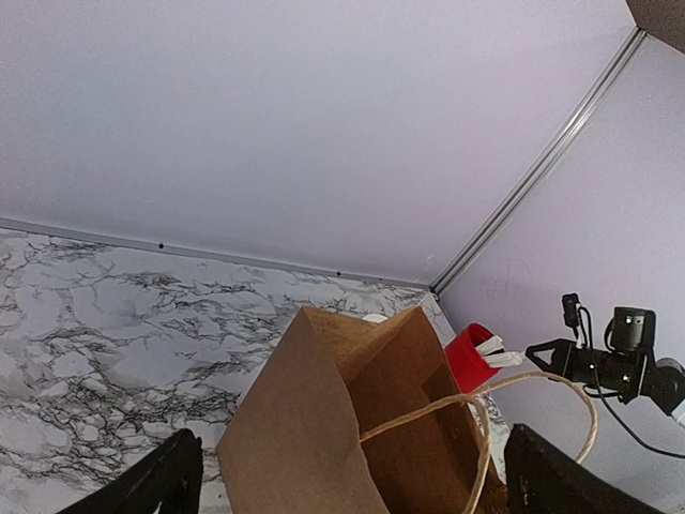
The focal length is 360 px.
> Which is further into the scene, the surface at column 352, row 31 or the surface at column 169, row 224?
surface at column 169, row 224
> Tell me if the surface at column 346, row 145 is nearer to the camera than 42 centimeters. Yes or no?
No
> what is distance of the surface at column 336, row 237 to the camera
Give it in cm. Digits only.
78
